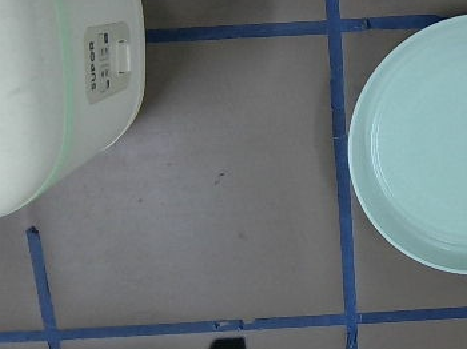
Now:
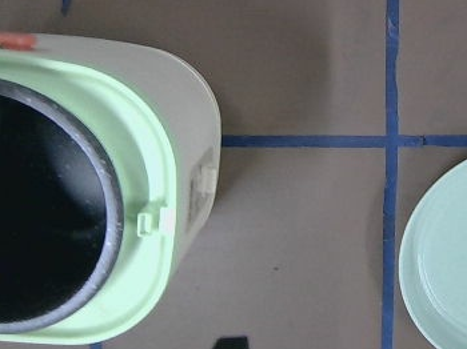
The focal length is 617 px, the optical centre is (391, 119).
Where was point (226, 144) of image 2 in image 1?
[155, 38]
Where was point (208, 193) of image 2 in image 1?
[125, 73]
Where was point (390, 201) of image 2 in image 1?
[337, 94]
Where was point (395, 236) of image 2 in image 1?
[346, 131]
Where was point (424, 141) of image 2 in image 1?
[369, 25]
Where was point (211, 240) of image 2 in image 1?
[149, 147]
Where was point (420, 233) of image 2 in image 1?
[371, 124]
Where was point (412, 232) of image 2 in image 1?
[362, 124]
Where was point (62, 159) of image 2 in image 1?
out of view
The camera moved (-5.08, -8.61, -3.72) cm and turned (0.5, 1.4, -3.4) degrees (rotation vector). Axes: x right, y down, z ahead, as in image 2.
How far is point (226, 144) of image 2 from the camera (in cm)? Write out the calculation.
Same point in image 1: (155, 38)
Lens distortion: small
Corrected for the turn = (155, 38) rotated by (-0.5, -1.4, 3.4) degrees = (143, 28)
Parallax in y = 28 - 144 = -116 px
Pixels from centre = 28 - 119 = -91 px
Depth = (focal length × move down - pixels from centre × move ahead) / parallax = (617 × (-8.61) - (-91) × (-3.72)) / (-116) = (-5312.37 - 338.52) / (-116) = -5650.89 / (-116) = 48.7 cm
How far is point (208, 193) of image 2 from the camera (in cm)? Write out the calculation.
Same point in image 1: (125, 73)
Lens distortion: small
Corrected for the turn = (125, 73) rotated by (-0.5, -1.4, 3.4) degrees = (110, 62)
Parallax in y = 62 - 193 = -131 px
Pixels from centre = 62 - 119 = -57 px
Depth = (focal length × move down - pixels from centre × move ahead) / parallax = (617 × (-8.61) - (-57) × (-3.72)) / (-131) = (-5312.37 - 212.04) / (-131) = -5524.41 / (-131) = 42.2 cm
